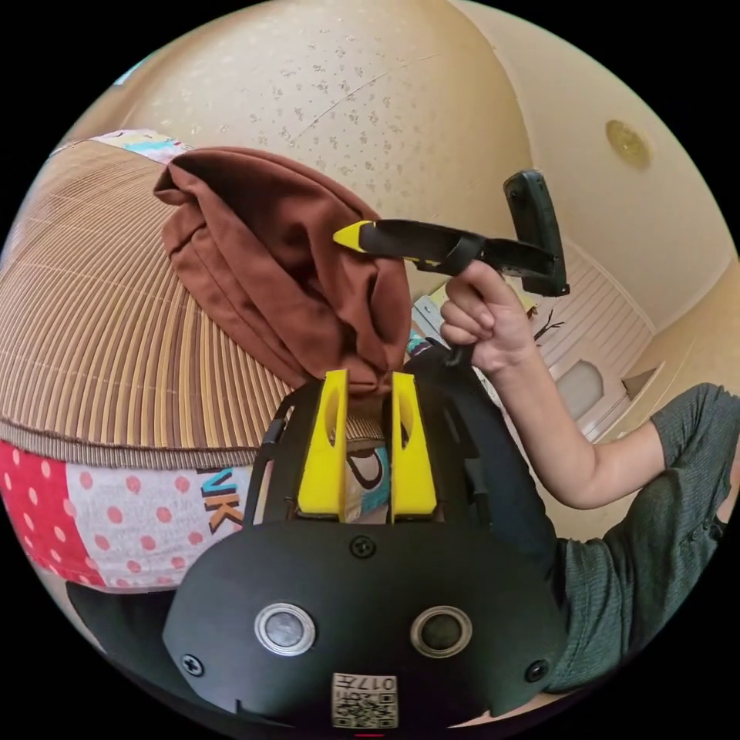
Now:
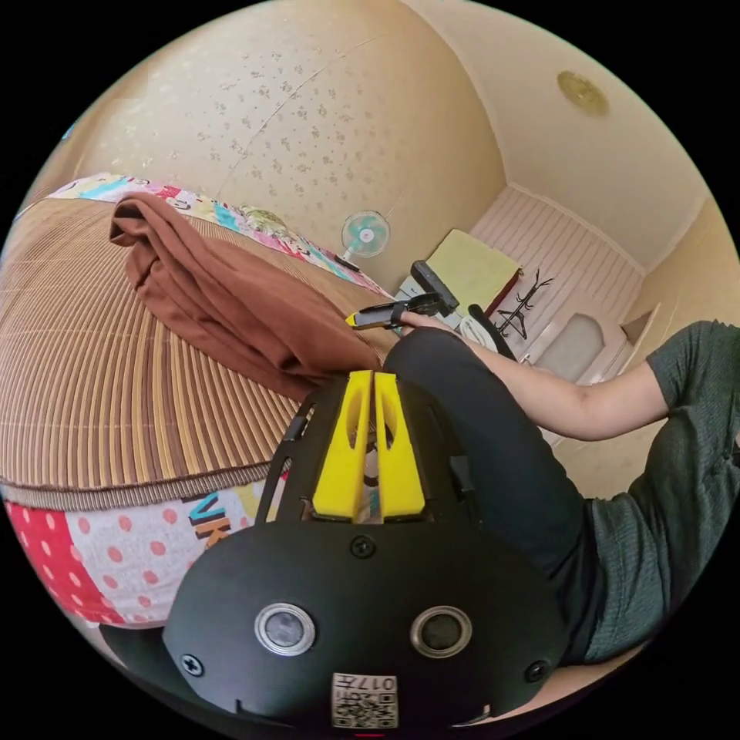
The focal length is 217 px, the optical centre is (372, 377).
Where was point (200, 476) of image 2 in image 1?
[218, 451]
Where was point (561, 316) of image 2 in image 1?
[566, 360]
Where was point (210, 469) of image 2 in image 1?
[228, 445]
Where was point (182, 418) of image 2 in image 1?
[207, 392]
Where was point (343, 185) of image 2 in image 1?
[380, 194]
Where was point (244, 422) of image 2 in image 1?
[264, 408]
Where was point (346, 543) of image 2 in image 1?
on the gripper
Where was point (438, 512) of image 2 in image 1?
on the gripper
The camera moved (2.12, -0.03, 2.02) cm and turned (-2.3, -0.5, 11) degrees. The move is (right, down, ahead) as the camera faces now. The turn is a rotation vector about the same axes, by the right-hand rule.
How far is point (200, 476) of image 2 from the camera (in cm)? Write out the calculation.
Match in image 1: (218, 451)
Lens distortion: too large to triangulate
Depth by eye ≈ 11.6 cm
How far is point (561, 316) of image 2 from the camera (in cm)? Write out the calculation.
Match in image 1: (566, 360)
Lens distortion: too large to triangulate
Depth by eye ≈ 212.3 cm
